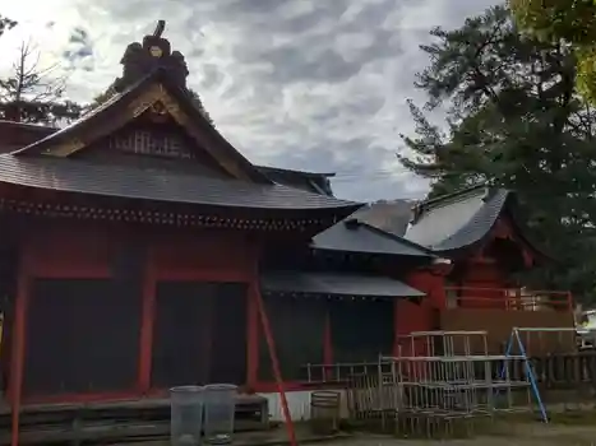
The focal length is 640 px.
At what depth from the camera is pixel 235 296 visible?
1192 cm

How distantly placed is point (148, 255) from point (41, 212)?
200 centimetres

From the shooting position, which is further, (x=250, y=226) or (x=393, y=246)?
(x=393, y=246)

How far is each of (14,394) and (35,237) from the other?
2531mm

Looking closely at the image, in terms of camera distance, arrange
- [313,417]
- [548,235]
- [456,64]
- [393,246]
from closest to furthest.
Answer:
[313,417] → [393,246] → [548,235] → [456,64]

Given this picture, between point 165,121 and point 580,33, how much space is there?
786 cm

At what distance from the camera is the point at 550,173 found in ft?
79.6

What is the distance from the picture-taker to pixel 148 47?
12569mm

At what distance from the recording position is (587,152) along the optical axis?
2356cm

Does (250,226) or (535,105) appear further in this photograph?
(535,105)

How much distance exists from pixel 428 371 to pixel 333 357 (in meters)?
2.13

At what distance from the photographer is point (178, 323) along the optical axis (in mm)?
11440

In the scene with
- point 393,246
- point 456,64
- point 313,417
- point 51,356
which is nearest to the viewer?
point 51,356

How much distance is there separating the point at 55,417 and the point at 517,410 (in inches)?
340

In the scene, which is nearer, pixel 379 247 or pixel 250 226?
pixel 250 226

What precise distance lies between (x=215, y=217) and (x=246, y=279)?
1.64 metres

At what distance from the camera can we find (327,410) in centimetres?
1202

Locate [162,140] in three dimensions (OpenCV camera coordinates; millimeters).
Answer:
(-2650, -1614, 12610)

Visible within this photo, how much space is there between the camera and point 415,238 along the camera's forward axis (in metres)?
18.2

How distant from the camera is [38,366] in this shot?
33.9 ft

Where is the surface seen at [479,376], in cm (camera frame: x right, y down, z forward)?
(386, 328, 1353)

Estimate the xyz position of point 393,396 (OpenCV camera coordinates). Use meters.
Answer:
(1.77, 3.21, 11.74)

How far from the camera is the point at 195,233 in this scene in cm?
1160
